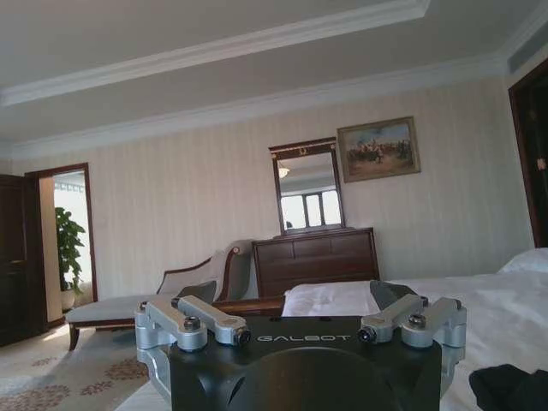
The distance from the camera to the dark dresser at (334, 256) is 122.2 in.
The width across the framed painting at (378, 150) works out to 30.5 in.
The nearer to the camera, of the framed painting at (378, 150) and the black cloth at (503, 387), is the black cloth.
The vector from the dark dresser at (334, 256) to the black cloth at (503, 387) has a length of 107.5 in.
